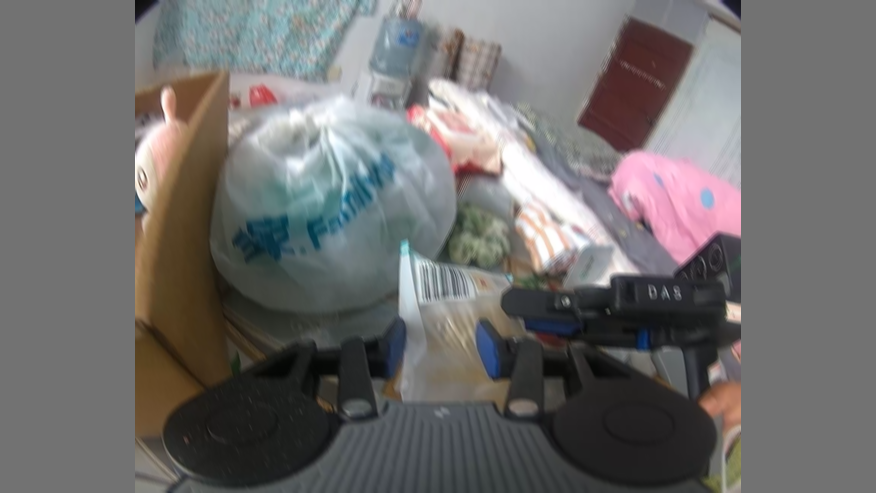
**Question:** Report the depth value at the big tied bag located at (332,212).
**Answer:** 6.4 inches

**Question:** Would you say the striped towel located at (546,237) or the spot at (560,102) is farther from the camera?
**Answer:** the spot at (560,102)

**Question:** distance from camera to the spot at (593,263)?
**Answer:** 11.5 inches

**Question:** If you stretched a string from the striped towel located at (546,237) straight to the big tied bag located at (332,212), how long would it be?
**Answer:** 8.4 inches

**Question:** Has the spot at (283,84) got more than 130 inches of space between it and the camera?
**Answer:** no

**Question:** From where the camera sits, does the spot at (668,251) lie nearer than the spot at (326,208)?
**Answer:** no

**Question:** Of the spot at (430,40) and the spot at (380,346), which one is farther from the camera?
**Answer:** the spot at (430,40)

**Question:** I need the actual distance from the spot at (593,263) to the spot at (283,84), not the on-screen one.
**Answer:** 74.7 inches

